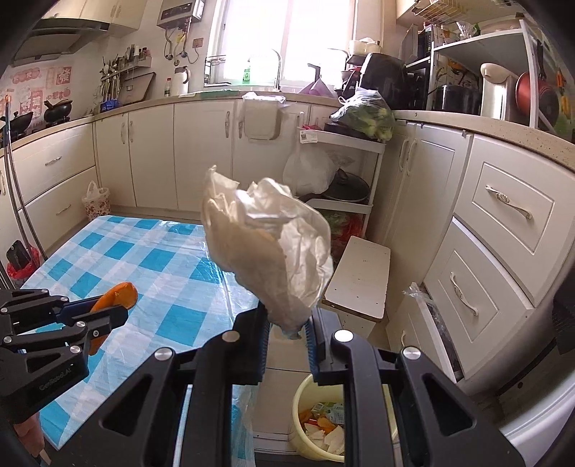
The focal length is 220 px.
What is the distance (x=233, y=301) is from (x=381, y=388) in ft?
0.874

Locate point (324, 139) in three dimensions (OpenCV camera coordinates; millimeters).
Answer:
(137, -374, 752)

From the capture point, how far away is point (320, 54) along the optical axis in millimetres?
1140

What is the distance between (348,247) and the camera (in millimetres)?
764

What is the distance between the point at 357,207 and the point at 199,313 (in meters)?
0.803

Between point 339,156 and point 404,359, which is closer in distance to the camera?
point 404,359

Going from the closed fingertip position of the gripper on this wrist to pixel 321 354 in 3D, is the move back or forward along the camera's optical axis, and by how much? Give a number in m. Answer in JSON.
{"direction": "back", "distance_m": 0.058}

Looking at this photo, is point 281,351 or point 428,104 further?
point 428,104

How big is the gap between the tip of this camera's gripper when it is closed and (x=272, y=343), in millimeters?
649

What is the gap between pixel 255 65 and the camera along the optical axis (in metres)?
1.224

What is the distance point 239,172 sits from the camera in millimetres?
1112

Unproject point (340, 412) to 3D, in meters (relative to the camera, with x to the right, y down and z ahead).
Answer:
(0.127, 0.414, 0.405)

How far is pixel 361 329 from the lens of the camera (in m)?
0.562

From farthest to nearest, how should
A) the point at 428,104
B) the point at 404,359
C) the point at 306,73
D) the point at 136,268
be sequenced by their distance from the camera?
1. the point at 306,73
2. the point at 428,104
3. the point at 136,268
4. the point at 404,359

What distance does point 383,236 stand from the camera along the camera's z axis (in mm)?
893

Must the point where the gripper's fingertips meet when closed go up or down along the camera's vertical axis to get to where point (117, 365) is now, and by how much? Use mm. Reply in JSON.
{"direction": "down", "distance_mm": 112}

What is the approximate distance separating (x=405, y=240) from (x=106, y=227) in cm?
91.0

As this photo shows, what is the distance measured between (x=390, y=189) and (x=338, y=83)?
982 millimetres

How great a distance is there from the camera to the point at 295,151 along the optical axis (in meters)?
0.834

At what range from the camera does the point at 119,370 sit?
0.167 m

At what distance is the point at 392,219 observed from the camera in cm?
82.3

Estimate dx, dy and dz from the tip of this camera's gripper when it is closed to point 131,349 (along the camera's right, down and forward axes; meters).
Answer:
(-0.193, 0.098, 0.068)

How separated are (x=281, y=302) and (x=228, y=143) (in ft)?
3.701

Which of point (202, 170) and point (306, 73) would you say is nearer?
point (202, 170)

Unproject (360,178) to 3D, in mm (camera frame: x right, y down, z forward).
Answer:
(363, -312, 1032)

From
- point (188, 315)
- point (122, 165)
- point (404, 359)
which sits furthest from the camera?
point (122, 165)

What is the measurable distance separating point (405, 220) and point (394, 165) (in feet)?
0.822
